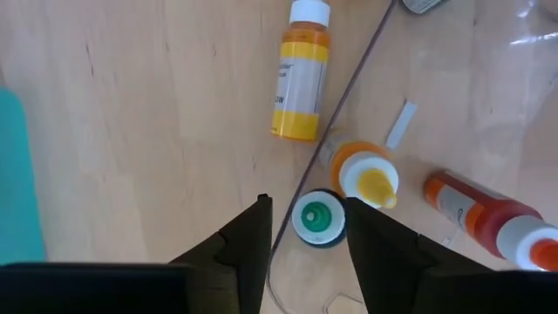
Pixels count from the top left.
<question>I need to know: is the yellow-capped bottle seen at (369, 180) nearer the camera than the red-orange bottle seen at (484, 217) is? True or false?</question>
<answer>true</answer>
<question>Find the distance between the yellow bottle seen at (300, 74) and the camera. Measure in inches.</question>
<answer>7.6</answer>
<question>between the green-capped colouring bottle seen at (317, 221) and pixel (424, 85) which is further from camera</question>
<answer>pixel (424, 85)</answer>
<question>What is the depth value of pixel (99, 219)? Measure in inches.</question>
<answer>10.0</answer>
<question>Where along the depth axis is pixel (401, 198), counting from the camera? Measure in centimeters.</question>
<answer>24.3</answer>
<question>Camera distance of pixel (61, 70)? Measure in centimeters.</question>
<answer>22.8</answer>
